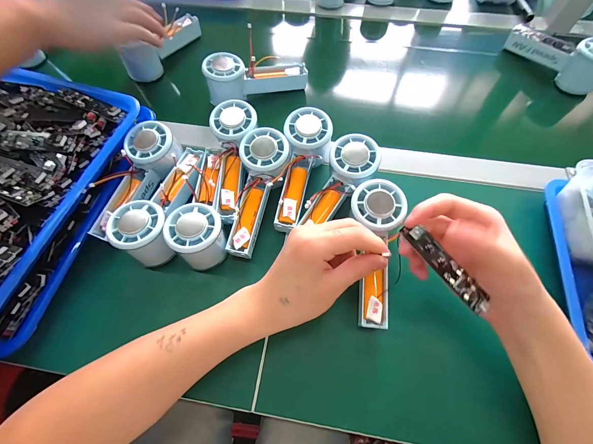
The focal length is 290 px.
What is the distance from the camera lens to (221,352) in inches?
10.49

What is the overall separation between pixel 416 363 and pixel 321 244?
176 millimetres

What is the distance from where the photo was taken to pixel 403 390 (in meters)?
0.291

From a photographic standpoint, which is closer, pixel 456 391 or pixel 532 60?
pixel 456 391

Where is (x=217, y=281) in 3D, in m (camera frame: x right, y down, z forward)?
(-0.093, 0.070, 0.336)

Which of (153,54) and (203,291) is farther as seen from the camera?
(153,54)

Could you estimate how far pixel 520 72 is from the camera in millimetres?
494

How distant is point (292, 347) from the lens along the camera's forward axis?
0.294 m

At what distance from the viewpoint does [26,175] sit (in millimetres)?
301

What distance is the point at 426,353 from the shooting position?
0.298 m

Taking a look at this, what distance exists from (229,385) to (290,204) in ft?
0.652

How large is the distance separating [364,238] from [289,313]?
9.0 centimetres

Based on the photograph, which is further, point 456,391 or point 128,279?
point 128,279

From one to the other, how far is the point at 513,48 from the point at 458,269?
0.459 meters

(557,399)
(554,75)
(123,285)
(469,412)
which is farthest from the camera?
(554,75)

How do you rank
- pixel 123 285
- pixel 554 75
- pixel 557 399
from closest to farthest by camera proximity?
pixel 557 399
pixel 123 285
pixel 554 75

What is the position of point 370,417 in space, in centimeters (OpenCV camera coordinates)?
(7.2, 19.1, 27.9)

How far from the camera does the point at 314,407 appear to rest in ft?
0.911

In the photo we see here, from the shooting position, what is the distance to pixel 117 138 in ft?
1.093

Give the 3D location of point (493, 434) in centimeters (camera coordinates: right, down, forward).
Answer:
(18.3, 19.8, 26.6)

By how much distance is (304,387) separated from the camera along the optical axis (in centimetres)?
28.2

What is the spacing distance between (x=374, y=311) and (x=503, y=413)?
5.74 inches

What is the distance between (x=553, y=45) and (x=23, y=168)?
72.8 centimetres
